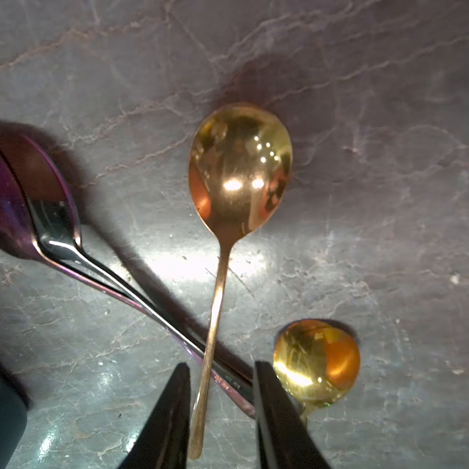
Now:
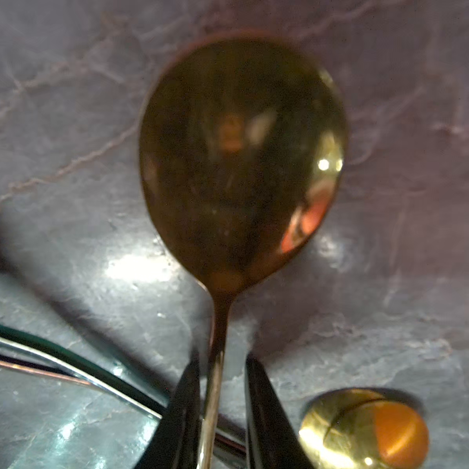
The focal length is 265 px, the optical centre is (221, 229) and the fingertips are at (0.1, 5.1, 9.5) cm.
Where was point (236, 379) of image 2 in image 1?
[231, 311]
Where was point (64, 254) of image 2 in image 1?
[129, 213]
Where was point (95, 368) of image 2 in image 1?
[139, 294]
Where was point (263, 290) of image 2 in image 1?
[251, 243]
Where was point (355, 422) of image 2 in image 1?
[311, 342]
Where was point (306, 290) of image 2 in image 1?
[277, 243]
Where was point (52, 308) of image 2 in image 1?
[114, 250]
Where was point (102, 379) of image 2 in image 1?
[144, 302]
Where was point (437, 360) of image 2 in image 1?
[361, 298]
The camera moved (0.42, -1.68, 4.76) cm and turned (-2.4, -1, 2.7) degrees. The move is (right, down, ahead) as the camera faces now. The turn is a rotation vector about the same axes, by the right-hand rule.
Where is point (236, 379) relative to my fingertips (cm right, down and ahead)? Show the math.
Match in image 1: (231, 311)
Lens distortion: small
Corrected for the turn = (231, 311) rotated by (2.4, 1, -2.7) degrees = (239, 298)
Parallax in y = 298 - 379 = -81 px
Pixels from centre = 298 - 229 = 69 px
Depth = (focal length * move down - pixels from centre * move ahead) / parallax = (265 * (-1.68) - 69 * 4.76) / (-81) = (-445.2 - 328.44) / (-81) = -773.64 / (-81) = 9.6 cm
Right of the camera ~ 0.6 cm
Down from the camera ~ 5.1 cm
From the fingertips = (right, down, depth) - fingertips = (0.6, 5.1, 9.6) - (0.1, 5.1, 9.5) = (0.5, 0.0, 0.1) cm
Would the fingertips close on that exact spot? yes
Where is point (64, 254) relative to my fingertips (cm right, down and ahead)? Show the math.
Match in image 1: (129, 213)
Lens distortion: small
Corrected for the turn = (129, 213) rotated by (2.4, 1, -2.7) degrees = (133, 206)
Parallax in x = 133 - 64 = 69 px
Pixels from centre = 133 - 221 = -88 px
Depth = (focal length * move right - pixels from centre * move ahead) / parallax = (265 * 0.42 - (-88) * 4.76) / 69 = (111.3 - (-418.88)) / 69 = 530.18 / 69 = 7.7 cm
Right of the camera = (x - centre x) * depth / focal length = (64 - 221) * 7.7 / 265 = -4.6 cm
Down from the camera = (y - centre y) * depth / focal length = (254 - 229) * 7.7 / 265 = 0.7 cm
From the fingertips = (right, down, depth) - fingertips = (-4.6, 0.7, 7.7) - (0.1, 5.1, 9.5) = (-4.7, -4.4, -1.8) cm
Would the fingertips close on that exact spot? no
